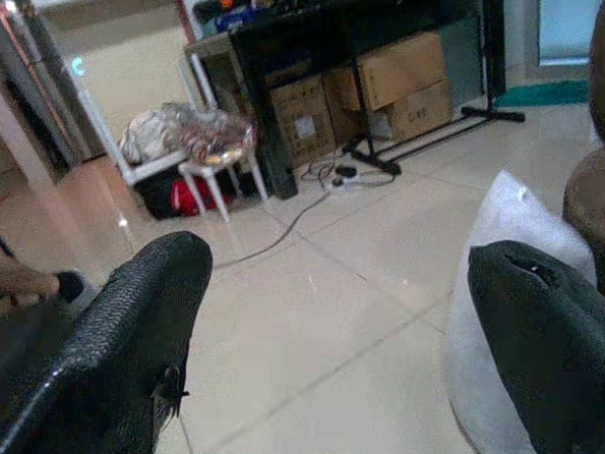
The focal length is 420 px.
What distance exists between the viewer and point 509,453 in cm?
60.7

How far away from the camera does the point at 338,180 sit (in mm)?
1642

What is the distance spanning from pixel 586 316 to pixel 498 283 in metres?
0.02

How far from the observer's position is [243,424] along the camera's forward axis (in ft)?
2.80

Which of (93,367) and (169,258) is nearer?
(93,367)

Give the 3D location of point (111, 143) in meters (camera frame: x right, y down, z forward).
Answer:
(-0.801, -0.352, 1.749)

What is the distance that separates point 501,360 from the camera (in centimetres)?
8.7

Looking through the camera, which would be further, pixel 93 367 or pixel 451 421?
pixel 451 421

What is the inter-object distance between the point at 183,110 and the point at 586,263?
4.822 ft

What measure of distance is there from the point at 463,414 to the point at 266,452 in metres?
0.37

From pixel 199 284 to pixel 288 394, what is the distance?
86.3 centimetres

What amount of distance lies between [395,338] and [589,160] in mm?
516

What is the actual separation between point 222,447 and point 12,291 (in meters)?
0.73

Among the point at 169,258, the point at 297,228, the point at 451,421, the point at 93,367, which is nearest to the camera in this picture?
the point at 93,367

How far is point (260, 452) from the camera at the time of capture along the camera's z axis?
789 millimetres

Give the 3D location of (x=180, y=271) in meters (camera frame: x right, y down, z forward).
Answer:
(-0.024, 0.009, 0.081)

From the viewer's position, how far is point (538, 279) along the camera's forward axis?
2.95 inches

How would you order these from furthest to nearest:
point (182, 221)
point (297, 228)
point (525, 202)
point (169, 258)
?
1. point (182, 221)
2. point (297, 228)
3. point (525, 202)
4. point (169, 258)

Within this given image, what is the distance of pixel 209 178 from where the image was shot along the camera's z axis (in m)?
1.62

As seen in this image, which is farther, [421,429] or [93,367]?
[421,429]

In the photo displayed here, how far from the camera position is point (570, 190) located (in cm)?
60.2

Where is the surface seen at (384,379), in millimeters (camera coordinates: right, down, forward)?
(169, 311, 849)

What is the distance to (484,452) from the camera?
63.9 centimetres
